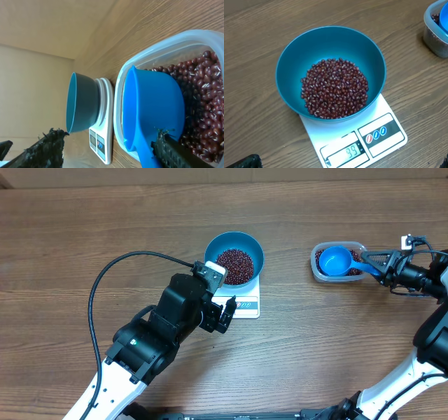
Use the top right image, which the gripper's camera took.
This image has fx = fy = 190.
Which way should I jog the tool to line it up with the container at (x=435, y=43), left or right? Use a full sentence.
Aligning the TCP with the container at (x=435, y=43) requires a shift to the right.
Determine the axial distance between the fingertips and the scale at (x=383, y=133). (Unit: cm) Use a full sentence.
Counting only the direction the gripper points, the scale at (x=383, y=133) is ahead of the jaw tips by 20.3 cm.
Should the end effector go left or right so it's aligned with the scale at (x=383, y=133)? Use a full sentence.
In this image, the scale at (x=383, y=133) sits on the gripper's right.
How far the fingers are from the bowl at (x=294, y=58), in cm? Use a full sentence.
The gap between the jaw tips and the bowl at (x=294, y=58) is about 27.1 cm.
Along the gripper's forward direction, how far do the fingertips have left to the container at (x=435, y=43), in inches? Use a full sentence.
Depth-wise, along the approach, the container at (x=435, y=43) lies in front of the fingers by 13.4 in.
